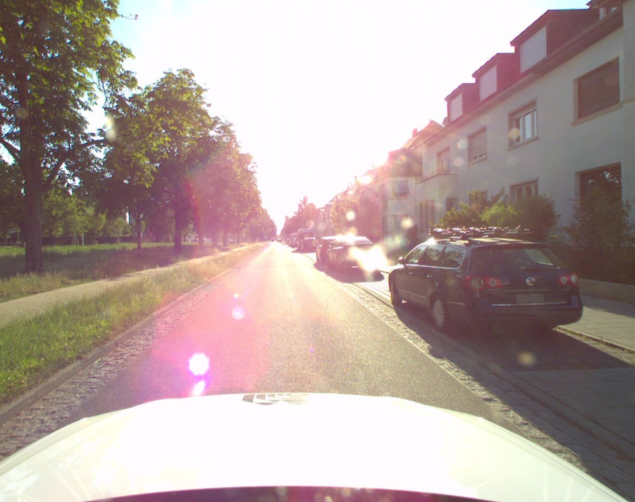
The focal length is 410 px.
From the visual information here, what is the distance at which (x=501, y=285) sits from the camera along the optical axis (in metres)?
6.06

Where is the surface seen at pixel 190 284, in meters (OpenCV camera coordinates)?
(-3.87, 0.98, 11.98)

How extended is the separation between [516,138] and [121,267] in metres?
18.7

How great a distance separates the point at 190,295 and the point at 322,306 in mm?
3841

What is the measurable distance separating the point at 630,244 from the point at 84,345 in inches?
438

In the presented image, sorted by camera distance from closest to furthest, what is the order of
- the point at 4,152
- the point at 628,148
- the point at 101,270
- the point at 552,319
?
the point at 552,319
the point at 628,148
the point at 4,152
the point at 101,270

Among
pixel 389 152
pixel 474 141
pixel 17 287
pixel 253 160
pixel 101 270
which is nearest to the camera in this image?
pixel 17 287

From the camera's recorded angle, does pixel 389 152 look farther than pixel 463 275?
Yes

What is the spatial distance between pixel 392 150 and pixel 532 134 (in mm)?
23902

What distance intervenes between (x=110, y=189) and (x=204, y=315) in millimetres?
18212

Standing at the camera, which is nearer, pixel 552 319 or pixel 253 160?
pixel 552 319

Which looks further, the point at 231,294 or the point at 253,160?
the point at 253,160

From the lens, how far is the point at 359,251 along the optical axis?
17898 mm

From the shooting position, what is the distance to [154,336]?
6593 mm

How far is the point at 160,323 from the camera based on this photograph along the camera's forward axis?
7664 mm

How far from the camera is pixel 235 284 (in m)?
13.8

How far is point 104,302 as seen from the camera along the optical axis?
25.4 ft

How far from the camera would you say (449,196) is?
77.5ft

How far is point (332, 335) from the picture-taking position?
21.3 feet

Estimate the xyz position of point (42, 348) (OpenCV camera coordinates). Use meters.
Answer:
(-3.69, 1.28, 5.13)

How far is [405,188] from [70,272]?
3060cm

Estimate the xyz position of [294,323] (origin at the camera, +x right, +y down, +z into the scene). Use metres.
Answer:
(-0.46, 1.28, 7.36)

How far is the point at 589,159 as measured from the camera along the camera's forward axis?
46.2 feet
